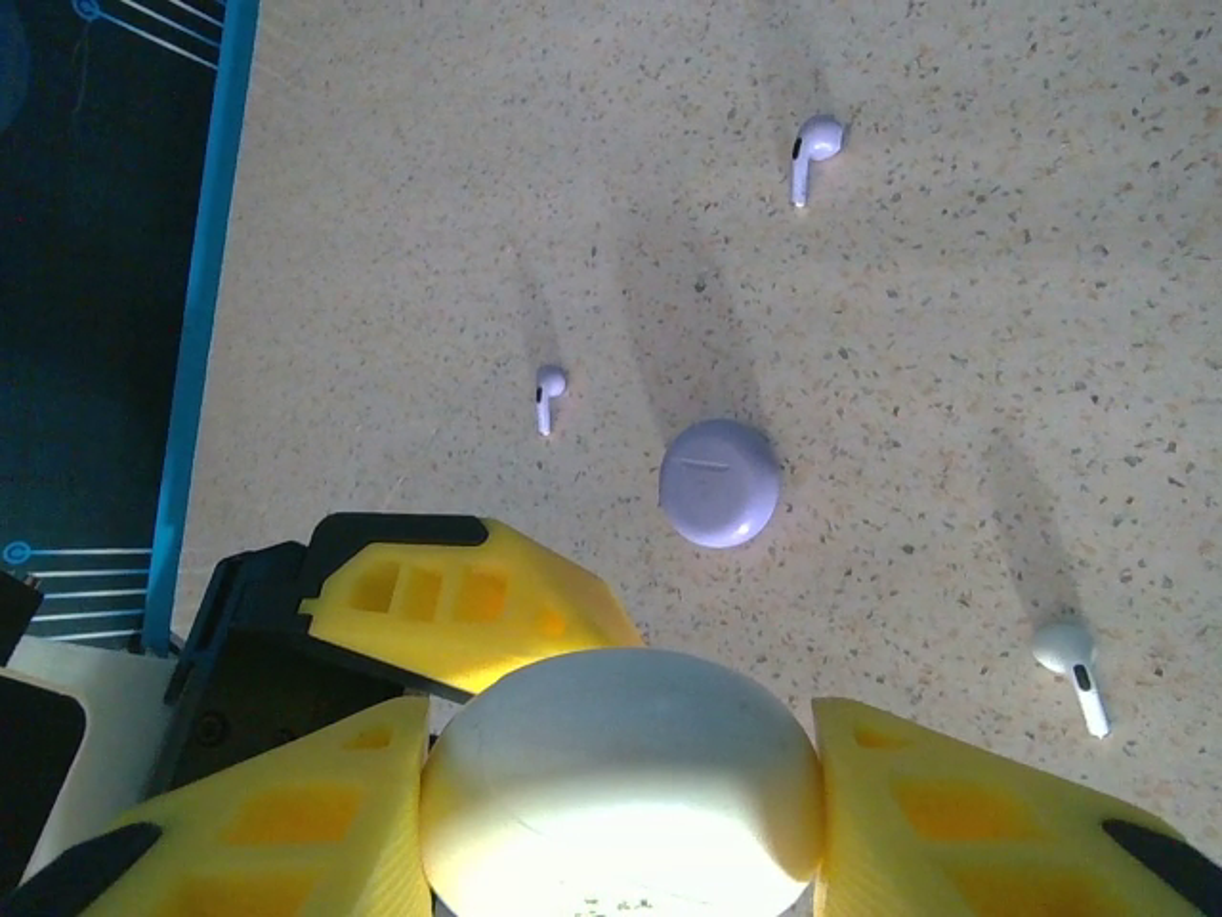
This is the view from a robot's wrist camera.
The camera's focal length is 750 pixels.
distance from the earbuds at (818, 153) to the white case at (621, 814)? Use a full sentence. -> The direct distance between the earbuds at (818, 153) and the white case at (621, 814) works out to 26.7 cm.
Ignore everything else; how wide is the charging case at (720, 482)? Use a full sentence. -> The charging case at (720, 482) is roughly 4.8 cm across.
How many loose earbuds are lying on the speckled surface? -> There are three loose earbuds on the surface.
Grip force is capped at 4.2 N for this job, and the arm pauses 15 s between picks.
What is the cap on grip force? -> 4.2 N
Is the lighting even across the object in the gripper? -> No, its lower part is glaringly bright while its top is in shade.
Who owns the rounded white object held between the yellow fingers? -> Can't tell from the photo.
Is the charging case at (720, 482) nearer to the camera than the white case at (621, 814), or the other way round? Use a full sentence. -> In the depth comparison of the white case at (621, 814) and the charging case at (720, 482), the closer one is the white case.
